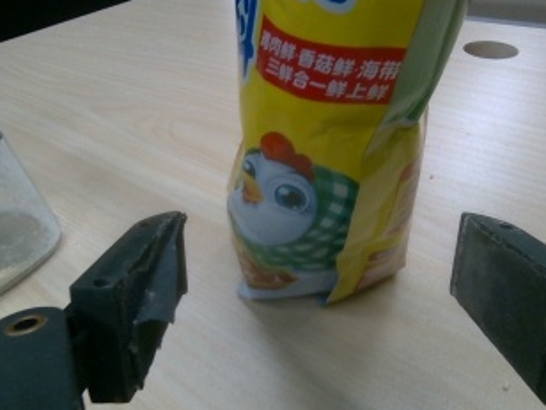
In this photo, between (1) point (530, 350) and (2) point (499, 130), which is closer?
(1) point (530, 350)

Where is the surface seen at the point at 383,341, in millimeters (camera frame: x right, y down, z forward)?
(46, 56, 157)

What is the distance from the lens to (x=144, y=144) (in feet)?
0.96

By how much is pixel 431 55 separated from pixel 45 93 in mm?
401

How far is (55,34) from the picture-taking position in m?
0.53

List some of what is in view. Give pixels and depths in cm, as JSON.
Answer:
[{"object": "seasoning pouch", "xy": [328, 146], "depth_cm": 9.7}]

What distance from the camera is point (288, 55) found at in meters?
0.09

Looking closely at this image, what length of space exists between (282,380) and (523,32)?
1.451 feet

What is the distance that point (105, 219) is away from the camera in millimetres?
231

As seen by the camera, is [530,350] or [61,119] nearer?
[530,350]

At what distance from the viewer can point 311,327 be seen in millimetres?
165

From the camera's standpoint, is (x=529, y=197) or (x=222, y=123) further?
(x=222, y=123)

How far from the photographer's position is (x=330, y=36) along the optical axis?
0.259 ft

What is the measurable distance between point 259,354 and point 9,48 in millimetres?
537

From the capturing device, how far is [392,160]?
10.5 cm

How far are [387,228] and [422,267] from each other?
6.7cm

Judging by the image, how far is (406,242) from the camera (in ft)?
0.50

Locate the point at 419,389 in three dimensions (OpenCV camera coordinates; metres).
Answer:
(0.055, 0.069, 0.141)
